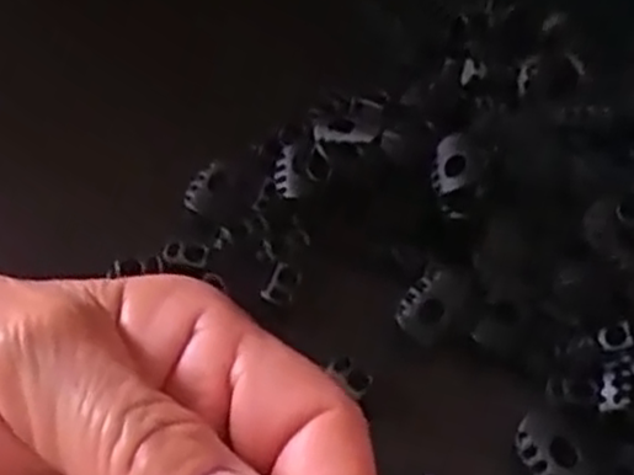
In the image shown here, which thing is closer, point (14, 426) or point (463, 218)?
point (14, 426)

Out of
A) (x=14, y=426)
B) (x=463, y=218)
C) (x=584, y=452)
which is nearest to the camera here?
(x=14, y=426)

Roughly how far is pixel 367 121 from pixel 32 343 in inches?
5.53

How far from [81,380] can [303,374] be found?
43 millimetres

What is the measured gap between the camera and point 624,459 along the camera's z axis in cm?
22.3

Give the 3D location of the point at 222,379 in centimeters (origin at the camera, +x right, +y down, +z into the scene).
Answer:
(-1.9, 2.8, 17.1)

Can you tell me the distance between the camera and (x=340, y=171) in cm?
25.5

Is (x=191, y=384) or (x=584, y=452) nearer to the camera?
(x=191, y=384)

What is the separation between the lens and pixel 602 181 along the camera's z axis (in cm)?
23.9

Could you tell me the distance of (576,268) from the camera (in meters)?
0.24

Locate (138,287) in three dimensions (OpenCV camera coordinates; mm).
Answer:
(-37, 10, 183)

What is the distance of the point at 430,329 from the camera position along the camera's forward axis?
239 mm

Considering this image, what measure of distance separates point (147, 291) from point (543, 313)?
4.48 inches

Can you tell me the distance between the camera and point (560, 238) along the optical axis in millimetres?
240

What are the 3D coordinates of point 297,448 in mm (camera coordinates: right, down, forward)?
(-4, 39, 161)

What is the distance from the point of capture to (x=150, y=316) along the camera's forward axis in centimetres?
17.7

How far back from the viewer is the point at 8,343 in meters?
0.16

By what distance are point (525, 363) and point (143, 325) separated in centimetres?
11.0

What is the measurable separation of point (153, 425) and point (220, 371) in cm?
2.3

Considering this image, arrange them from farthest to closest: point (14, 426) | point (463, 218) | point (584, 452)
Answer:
point (463, 218), point (584, 452), point (14, 426)

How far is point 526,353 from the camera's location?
0.778 feet
